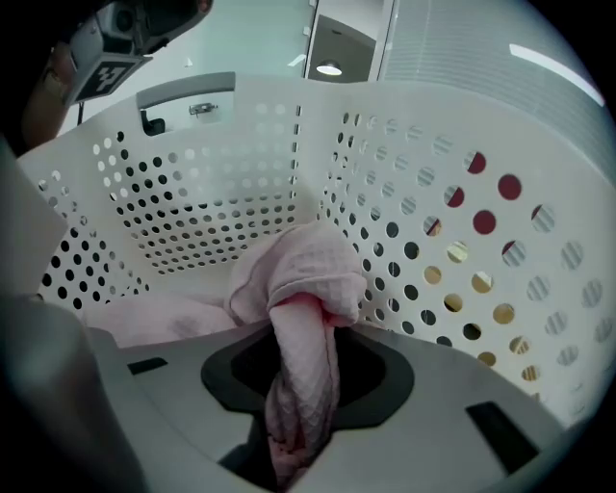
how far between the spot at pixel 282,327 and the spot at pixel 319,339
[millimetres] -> roughly 23 millimetres
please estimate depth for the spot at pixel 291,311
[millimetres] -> roughly 81 millimetres
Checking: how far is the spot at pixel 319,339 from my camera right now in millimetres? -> roughly 77 millimetres
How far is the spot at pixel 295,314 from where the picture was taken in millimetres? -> roughly 80 millimetres
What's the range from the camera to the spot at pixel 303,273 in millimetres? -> roughly 87 millimetres
